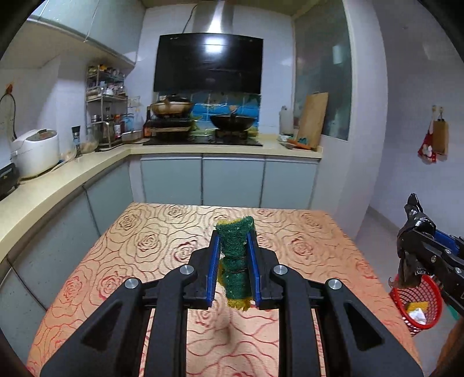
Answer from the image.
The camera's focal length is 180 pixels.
**Question:** What is the direct line distance between the wok located at (228, 122) and the rose-patterned orange cloth located at (150, 240)?
Options: 187.5 cm | 88.3 cm | 41.6 cm
**Answer:** 88.3 cm

**Question:** how far away is the wok located at (228, 122) from the camera in this shot
Options: 105.0 cm | 174.6 cm
**Answer:** 105.0 cm

**Question:** Depth estimate for the rose-patterned orange cloth located at (150, 240), please.
Options: 8.1 cm | 37.4 cm | 17.4 cm | 3.7 cm
**Answer:** 37.4 cm

